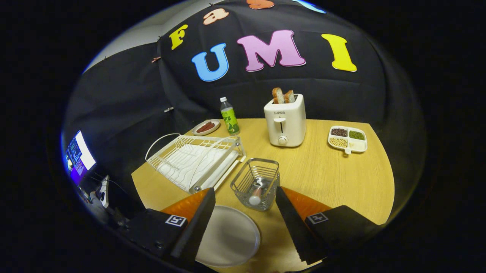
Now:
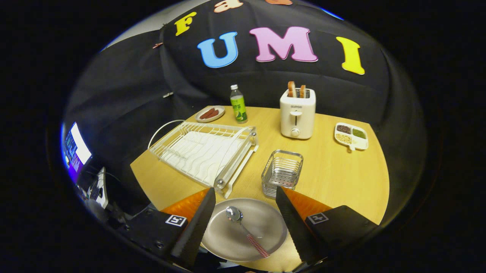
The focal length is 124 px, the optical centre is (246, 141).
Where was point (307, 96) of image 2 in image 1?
[294, 101]
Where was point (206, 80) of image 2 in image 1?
[202, 94]
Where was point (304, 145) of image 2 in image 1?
[293, 153]
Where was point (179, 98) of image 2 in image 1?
[179, 112]
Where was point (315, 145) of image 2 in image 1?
[306, 152]
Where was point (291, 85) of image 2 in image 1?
[277, 91]
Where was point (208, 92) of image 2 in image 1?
[206, 106]
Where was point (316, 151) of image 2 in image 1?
[307, 158]
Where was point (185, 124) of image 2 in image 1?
[181, 137]
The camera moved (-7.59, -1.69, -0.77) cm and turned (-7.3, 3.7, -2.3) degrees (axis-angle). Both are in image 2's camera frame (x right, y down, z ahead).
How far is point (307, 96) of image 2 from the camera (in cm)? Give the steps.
Same point in image 1: (294, 101)
Lens distortion: too large to triangulate
Estimated depth ≈ 39.1 cm
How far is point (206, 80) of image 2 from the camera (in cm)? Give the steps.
Same point in image 1: (202, 94)
Lens distortion: too large to triangulate
Estimated depth ≈ 77.4 cm
